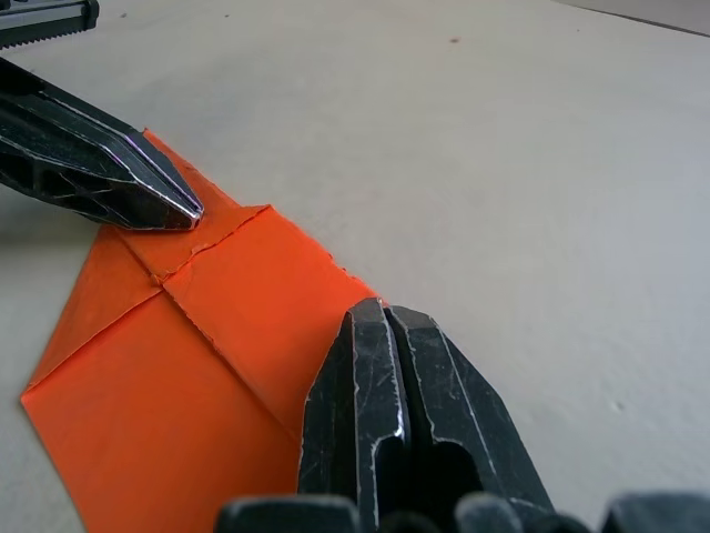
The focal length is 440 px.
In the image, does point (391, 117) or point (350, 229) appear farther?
point (391, 117)

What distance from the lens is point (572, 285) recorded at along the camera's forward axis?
0.108 metres

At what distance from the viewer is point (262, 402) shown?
3.83 inches

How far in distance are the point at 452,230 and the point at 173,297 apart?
0.080 m

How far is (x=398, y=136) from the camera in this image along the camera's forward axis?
149mm

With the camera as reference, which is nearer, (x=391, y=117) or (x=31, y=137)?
(x=31, y=137)

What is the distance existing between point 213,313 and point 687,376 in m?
0.113

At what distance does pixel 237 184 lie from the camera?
0.444 feet

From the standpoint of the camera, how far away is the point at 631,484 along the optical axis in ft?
0.262

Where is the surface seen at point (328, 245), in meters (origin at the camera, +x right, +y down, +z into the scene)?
(-0.007, -0.005, 0.118)

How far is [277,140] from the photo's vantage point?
0.150 m

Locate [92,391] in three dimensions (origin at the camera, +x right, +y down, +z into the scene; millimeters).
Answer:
(-64, 31, 105)

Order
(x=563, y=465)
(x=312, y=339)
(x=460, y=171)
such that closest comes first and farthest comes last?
(x=563, y=465), (x=312, y=339), (x=460, y=171)

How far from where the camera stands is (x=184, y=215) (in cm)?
11.9

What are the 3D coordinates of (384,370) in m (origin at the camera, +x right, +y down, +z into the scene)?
(0.004, 0.016, 0.067)

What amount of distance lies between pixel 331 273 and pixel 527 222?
0.057 meters

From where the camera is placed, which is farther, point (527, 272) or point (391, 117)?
point (391, 117)

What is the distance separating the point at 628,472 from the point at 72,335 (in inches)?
5.29

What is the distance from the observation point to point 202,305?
0.391 feet

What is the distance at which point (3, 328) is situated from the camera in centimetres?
10.6

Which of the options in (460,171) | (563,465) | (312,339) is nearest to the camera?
(563,465)

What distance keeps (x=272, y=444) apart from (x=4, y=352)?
2.88 inches

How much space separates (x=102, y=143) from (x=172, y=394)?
0.220 ft
